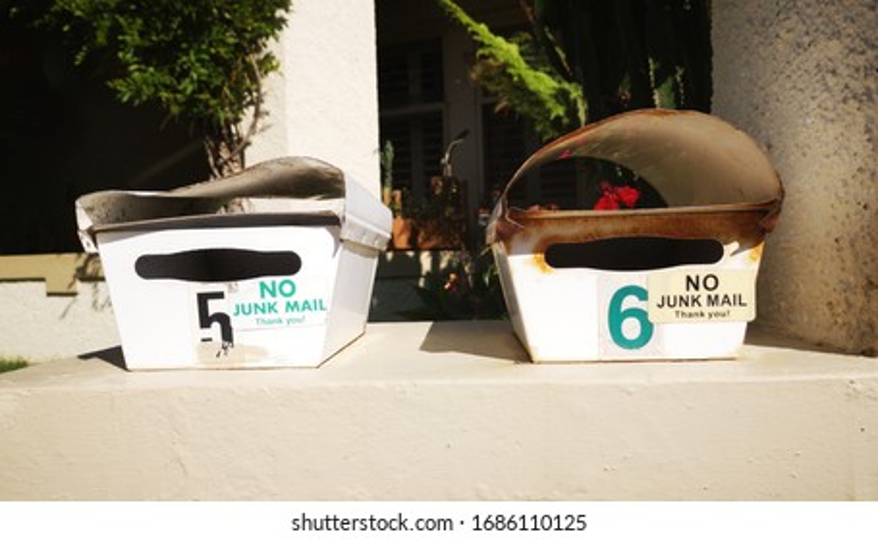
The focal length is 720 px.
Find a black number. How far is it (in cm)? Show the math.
Location: (215, 317)
Edge pixels: (203, 294), (228, 346)
Span in pixels = sqrt((228 - 203)^2 + (346 - 294)^2) = 58 px
Physical span: about 7.5 cm
Distance from the camera = focal length * physical span / span in pixels = 720 * 7.5 / 58 = 93.1 cm
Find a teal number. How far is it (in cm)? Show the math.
Location: (630, 313)
Edge pixels: (626, 286), (633, 348)
Span in pixels = sqrt((633 - 626)^2 + (348 - 286)^2) = 62 px
Physical span: about 7.7 cm
Distance from the camera = focal length * physical span / span in pixels = 720 * 7.7 / 62 = 89.4 cm
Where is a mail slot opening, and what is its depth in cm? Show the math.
Location: (633, 253)
Edge pixels: (545, 255), (722, 251)
Span in pixels = sqrt((722 - 545)^2 + (255 - 251)^2) = 177 px
Physical span: about 22.4 cm
Distance from the camera = focal length * physical span / span in pixels = 720 * 22.4 / 177 = 91.1 cm
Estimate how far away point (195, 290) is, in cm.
92.1
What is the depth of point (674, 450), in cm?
79.3
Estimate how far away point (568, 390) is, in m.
0.81
